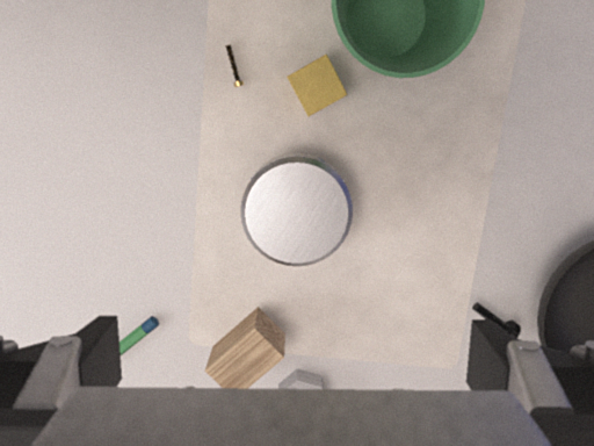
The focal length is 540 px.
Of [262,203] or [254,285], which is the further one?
[254,285]

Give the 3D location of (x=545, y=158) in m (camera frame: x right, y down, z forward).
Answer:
(0.198, -0.051, 0.429)

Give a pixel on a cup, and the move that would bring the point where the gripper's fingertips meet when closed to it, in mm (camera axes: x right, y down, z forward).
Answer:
(406,33), offset (83, -175, 263)

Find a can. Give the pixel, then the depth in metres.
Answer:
[296, 209], 0.403 metres

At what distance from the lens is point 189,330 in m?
0.464

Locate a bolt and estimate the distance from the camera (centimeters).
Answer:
(233,66), 40.7 centimeters

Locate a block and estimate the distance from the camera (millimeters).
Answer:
(317,85), 384 millimeters

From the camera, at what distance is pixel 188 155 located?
0.429 metres

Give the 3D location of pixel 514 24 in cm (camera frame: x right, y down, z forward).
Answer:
(16.3, -14.9, 40.5)

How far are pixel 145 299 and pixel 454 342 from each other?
26.7cm

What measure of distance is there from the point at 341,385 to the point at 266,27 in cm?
30.5

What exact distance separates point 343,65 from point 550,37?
0.515ft

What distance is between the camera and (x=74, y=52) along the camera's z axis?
1.347ft

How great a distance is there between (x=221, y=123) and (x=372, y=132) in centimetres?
12.0

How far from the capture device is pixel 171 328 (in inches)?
18.26

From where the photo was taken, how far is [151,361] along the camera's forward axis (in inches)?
18.55

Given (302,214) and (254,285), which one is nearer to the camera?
(302,214)

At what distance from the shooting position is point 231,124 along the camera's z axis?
0.423 m

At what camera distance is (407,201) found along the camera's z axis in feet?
1.434

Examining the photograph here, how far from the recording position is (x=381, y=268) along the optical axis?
1.478ft
